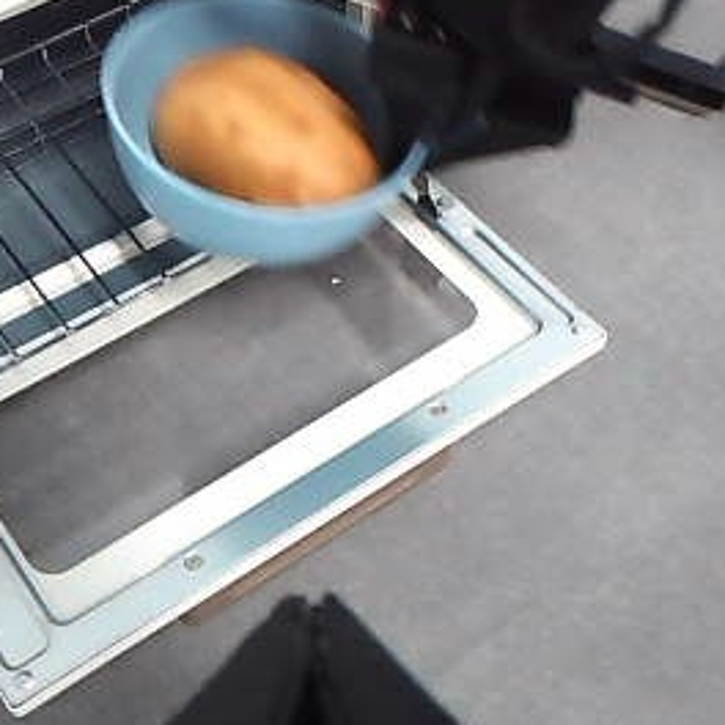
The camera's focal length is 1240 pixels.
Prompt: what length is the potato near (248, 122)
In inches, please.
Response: 3.5 in.

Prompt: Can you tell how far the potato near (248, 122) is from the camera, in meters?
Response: 0.468 m.

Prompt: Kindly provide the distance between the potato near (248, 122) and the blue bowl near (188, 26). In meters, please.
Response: 0.066 m.

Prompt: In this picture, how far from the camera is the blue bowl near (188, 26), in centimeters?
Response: 50.6 cm.

